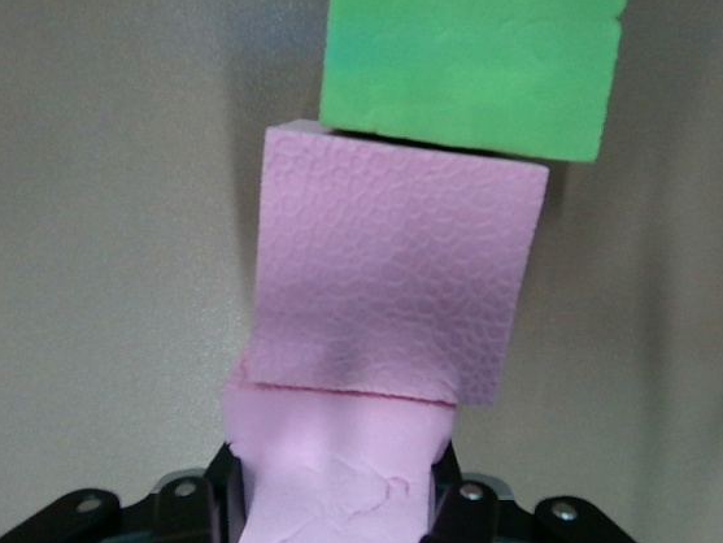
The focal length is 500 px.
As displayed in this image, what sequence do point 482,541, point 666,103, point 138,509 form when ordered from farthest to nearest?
point 666,103 > point 138,509 > point 482,541

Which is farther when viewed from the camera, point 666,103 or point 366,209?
point 666,103

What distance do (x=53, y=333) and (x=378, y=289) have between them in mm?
136

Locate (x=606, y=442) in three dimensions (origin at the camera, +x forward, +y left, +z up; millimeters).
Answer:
(195, -97, -68)

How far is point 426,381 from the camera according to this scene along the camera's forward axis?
4.63 inches

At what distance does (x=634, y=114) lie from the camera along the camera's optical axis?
0.521ft

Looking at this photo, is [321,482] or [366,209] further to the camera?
[321,482]

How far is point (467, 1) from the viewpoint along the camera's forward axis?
0.318ft

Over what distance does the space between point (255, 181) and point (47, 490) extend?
15.4cm

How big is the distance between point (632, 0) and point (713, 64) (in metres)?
0.033

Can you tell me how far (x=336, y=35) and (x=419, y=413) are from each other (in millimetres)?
86

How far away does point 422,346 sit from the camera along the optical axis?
0.377ft

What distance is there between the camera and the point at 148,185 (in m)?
0.167

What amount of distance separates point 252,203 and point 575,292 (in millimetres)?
117

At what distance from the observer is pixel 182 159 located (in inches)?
6.46

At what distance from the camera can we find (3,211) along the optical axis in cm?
16.9

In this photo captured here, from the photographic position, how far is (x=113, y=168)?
16.5cm

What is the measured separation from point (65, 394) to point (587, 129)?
0.196 meters

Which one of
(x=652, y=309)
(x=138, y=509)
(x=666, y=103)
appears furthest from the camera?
(x=652, y=309)

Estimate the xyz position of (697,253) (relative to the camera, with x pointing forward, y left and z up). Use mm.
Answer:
(172, -118, 6)

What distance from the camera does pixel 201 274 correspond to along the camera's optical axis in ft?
0.576

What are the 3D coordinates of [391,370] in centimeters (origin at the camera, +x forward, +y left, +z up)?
(11.6, -0.7, -2.3)
